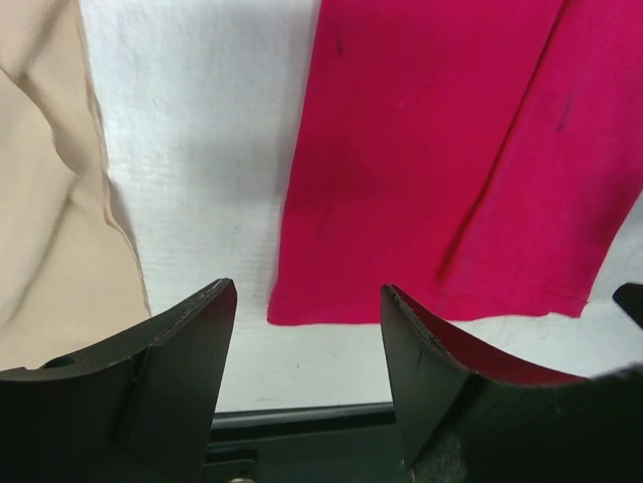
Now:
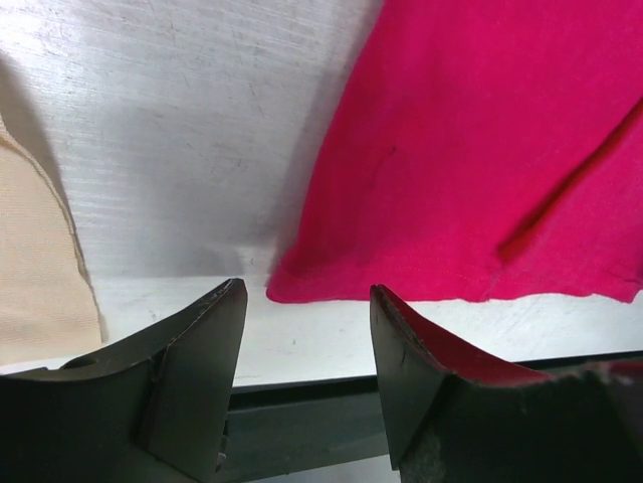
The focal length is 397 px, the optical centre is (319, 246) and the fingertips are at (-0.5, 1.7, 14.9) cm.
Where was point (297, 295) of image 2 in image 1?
[288, 318]
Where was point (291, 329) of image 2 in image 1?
[294, 353]
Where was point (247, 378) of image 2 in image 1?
[266, 401]
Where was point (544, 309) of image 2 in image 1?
[516, 334]
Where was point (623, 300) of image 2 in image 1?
[572, 315]
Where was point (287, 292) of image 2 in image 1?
[281, 315]
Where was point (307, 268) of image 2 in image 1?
[292, 295]
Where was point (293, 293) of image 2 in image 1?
[285, 316]
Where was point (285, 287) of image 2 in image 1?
[279, 311]
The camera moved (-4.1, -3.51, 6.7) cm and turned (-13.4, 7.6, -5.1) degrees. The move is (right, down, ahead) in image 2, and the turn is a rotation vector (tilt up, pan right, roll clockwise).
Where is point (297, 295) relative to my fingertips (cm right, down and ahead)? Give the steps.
Match in image 1: (288, 318)
Lens distortion: small
With the camera's turn undone = (288, 318) rotated by (13.4, -7.6, 5.1) degrees = (233, 219)
Parallax in y = 219 - 295 = -76 px
Pixels from centre = 219 - 246 = -27 px
Depth = (focal length * move down - pixels from centre * move ahead) / parallax = (397 * (-3.51) - (-27) * 6.7) / (-76) = (-1393.47 - (-180.9)) / (-76) = -1212.57 / (-76) = 16.0 cm
Right of the camera = (x - centre x) * depth / focal length = (297 - 319) * 16.0 / 397 = -0.9 cm
Down from the camera = (y - centre y) * depth / focal length = (295 - 246) * 16.0 / 397 = 2.0 cm
Offset = (right, down, depth) - fingertips = (-0.9, 2.0, 16.0) - (-0.5, 1.7, 14.9) = (-0.4, 0.3, 1.1) cm
If I closed now, would that point be between the fingertips? yes
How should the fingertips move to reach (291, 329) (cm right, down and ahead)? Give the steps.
Match in image 1: (294, 353)
Lens distortion: small
With the camera's turn undone = (294, 353) rotated by (13.4, -7.6, 5.1) degrees = (237, 254)
Parallax in y = 254 - 329 = -75 px
Pixels from centre = 254 - 246 = 8 px
Depth = (focal length * move down - pixels from centre * move ahead) / parallax = (397 * (-3.51) - 8 * 6.7) / (-75) = (-1393.47 - 53.6) / (-75) = -1447.07 / (-75) = 19.3 cm
Right of the camera = (x - centre x) * depth / focal length = (291 - 319) * 19.3 / 397 = -1.4 cm
Down from the camera = (y - centre y) * depth / focal length = (329 - 246) * 19.3 / 397 = 4.0 cm
Offset = (right, down, depth) - fingertips = (-1.4, 4.0, 19.3) - (-0.5, 1.7, 14.9) = (-0.9, 2.3, 4.4) cm
If I closed now, would that point be between the fingertips? no
